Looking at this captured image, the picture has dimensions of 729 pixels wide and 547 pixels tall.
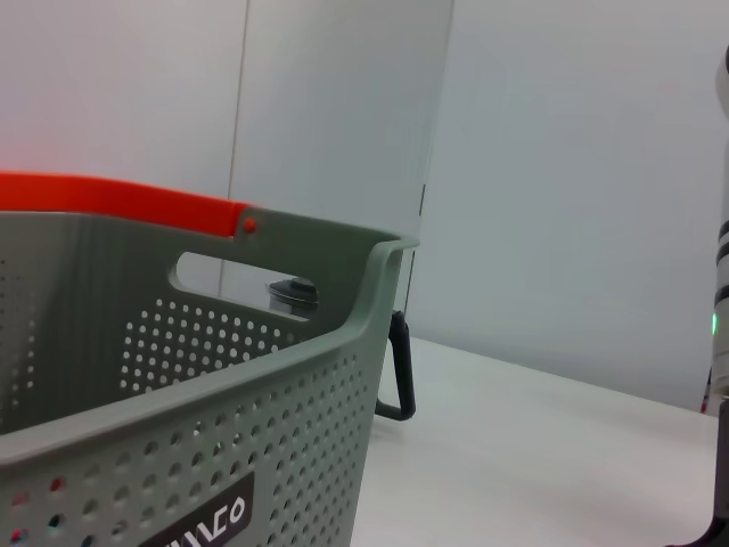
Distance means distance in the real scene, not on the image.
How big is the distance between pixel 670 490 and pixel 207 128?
48.1 cm

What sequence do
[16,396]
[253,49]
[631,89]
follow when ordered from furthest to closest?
[631,89], [253,49], [16,396]

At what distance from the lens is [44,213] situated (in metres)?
0.437

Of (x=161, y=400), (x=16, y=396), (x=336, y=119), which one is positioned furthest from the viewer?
(x=336, y=119)

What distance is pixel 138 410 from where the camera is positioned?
18.3 cm

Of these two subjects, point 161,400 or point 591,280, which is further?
point 591,280

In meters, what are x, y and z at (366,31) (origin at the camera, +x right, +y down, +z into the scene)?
(0.010, -0.265, 0.747)

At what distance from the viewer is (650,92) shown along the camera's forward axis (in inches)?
32.39

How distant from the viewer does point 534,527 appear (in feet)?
1.570

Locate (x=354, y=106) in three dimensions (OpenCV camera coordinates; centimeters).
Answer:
(-0.3, -18.9, 76.1)

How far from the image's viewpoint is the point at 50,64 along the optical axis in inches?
17.35

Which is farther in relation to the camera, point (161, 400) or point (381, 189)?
point (381, 189)

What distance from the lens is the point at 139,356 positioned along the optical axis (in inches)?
18.30

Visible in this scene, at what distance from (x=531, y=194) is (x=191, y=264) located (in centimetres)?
47.9

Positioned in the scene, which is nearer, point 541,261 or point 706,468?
point 706,468

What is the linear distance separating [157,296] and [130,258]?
0.031 meters

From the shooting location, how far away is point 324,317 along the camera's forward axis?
1.336 feet

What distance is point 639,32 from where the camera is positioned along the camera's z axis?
0.819 metres

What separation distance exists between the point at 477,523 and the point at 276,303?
0.232 m

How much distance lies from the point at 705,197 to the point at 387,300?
24.58 inches

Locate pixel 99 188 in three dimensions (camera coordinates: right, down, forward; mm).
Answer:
(-169, -59, 459)

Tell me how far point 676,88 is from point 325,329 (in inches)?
24.12

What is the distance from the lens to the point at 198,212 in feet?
1.459
